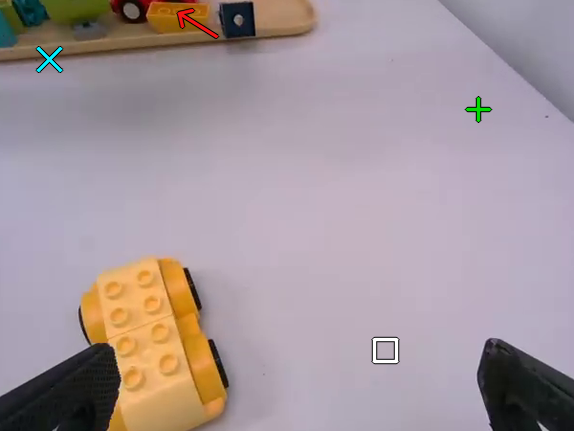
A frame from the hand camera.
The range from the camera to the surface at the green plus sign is 14.4 inches.
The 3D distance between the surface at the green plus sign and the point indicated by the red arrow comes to 12.9 inches.
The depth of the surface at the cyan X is 15.4 inches.
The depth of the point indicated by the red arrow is 16.1 inches.
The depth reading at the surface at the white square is 8.5 inches.
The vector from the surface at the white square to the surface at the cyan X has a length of 16.7 inches.
